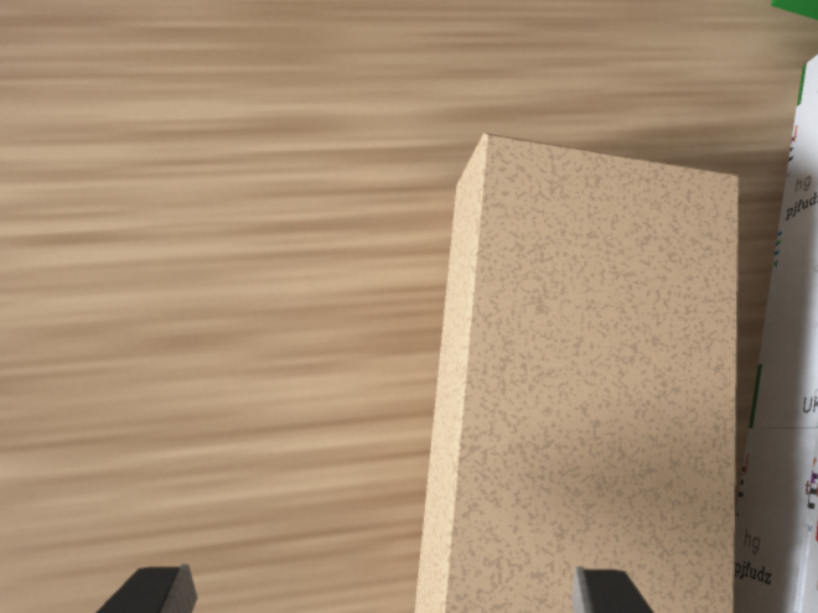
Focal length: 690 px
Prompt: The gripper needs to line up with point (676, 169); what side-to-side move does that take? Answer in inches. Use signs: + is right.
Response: 2

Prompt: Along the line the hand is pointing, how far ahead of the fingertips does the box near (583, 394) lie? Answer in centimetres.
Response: 5

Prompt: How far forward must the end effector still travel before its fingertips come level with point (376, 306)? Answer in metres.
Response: 0.09

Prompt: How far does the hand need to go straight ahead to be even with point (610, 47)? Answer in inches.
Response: 6

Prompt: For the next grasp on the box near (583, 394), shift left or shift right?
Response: right

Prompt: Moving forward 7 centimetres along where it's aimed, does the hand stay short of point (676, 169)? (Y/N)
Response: Y

